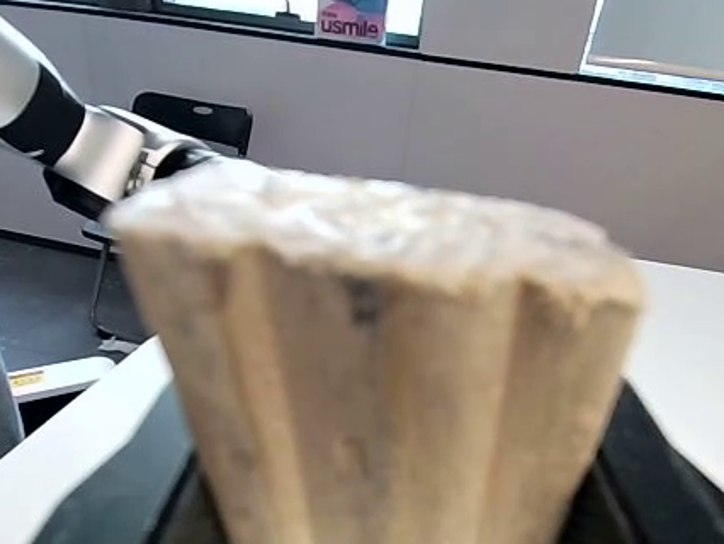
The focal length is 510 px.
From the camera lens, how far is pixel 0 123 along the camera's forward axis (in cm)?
32.9

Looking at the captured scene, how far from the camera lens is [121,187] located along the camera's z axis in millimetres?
361

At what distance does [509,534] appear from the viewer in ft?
0.193

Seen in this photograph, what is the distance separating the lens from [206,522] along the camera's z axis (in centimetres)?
5.8

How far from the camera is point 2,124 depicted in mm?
331

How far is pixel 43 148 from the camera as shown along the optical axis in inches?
13.71

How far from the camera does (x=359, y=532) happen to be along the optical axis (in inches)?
2.30

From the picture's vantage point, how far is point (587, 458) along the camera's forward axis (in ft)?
0.186
